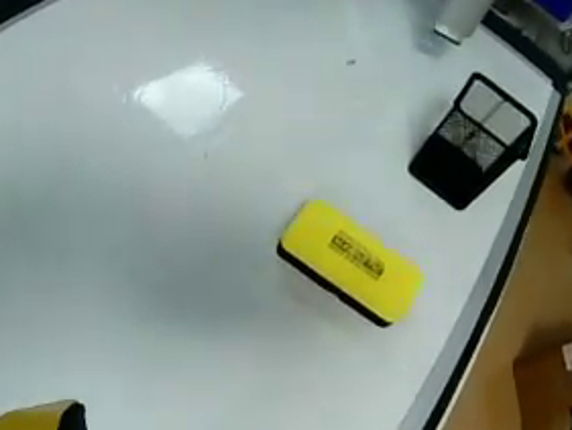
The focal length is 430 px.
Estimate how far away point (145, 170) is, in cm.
32.8
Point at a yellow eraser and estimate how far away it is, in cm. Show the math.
Pixel: (324, 245)
Edge pixels: (294, 222), (409, 305)
Span in the image = √((409 - 294)² + (305 - 222)²) = 142 px
Physical span ≈ 10.7 cm
Depth = focal length · physical span / span in the image = 430 · 10.7 / 142 = 32.4 cm
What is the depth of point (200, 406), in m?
0.26
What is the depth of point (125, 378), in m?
0.25
